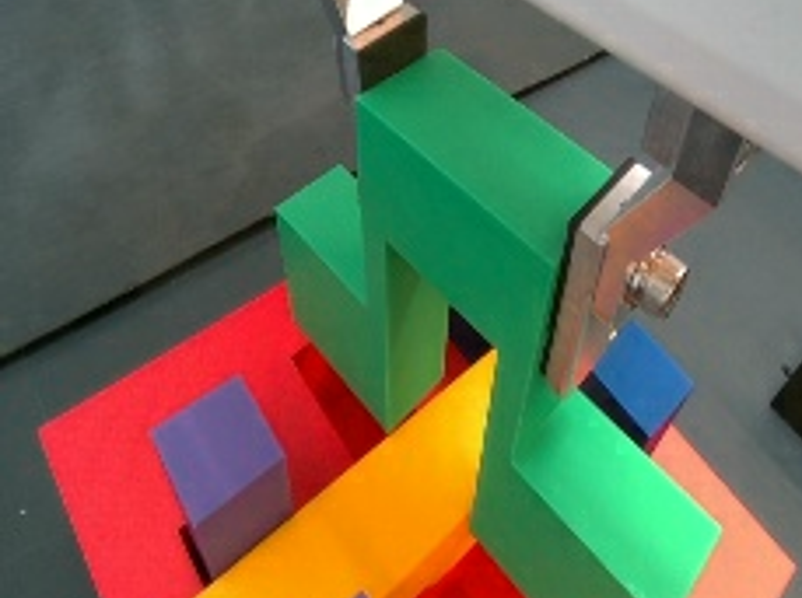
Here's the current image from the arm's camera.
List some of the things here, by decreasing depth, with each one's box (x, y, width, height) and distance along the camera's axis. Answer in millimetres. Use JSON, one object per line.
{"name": "blue block", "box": [581, 322, 112, 126], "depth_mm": 200}
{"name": "purple block", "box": [151, 378, 140, 199], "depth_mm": 167}

